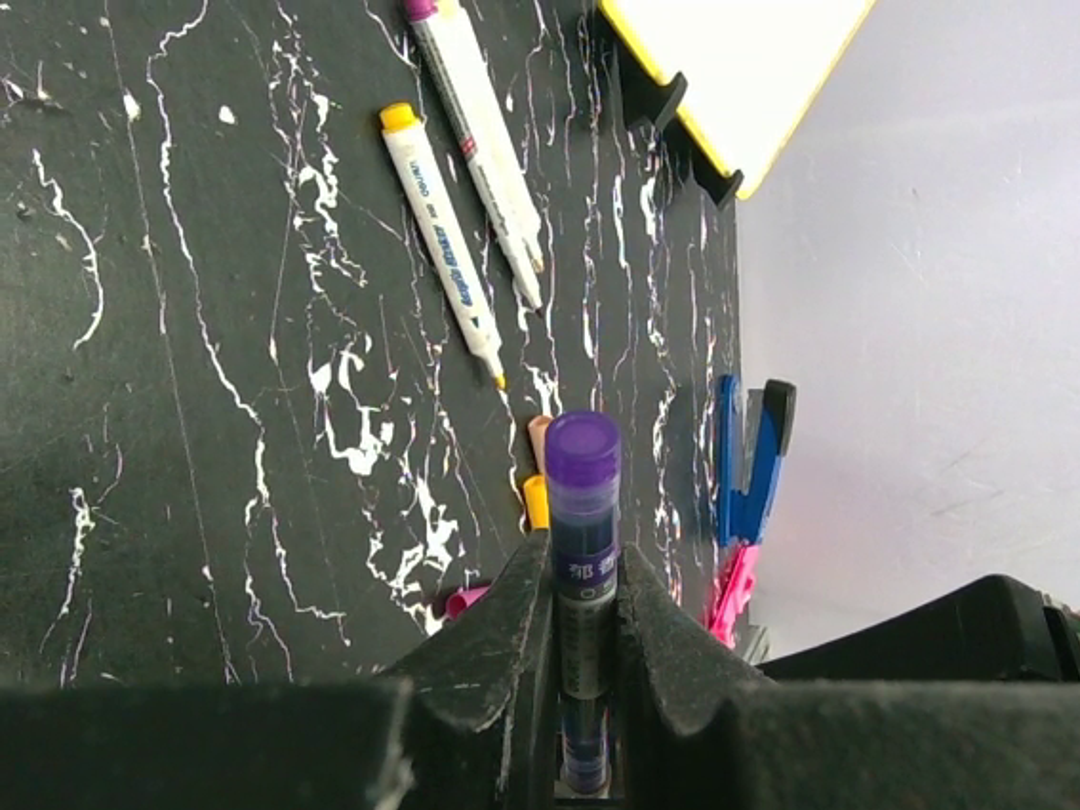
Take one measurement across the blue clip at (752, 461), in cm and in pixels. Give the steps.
Actual size ≈ 5.2 cm
Endpoints: (719, 460), (780, 463)
Apparent size = √((780 - 719)² + (463 - 460)²) = 61 px
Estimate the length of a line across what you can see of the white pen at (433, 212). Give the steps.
Actual size ≈ 11.4 cm
Endpoints: (393, 104), (498, 387)
Apparent size = √((498 - 393)² + (387 - 104)²) = 302 px
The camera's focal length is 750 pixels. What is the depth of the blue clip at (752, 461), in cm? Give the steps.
Depth = focal length · actual size / apparent size = 750 · 5.2 / 61 = 63.9 cm
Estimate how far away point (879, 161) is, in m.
0.668
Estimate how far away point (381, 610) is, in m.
0.252
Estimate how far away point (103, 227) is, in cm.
16.4
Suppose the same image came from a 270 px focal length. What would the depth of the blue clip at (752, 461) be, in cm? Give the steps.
Depth = focal length · actual size / apparent size = 270 · 5.2 / 61 = 23.0 cm
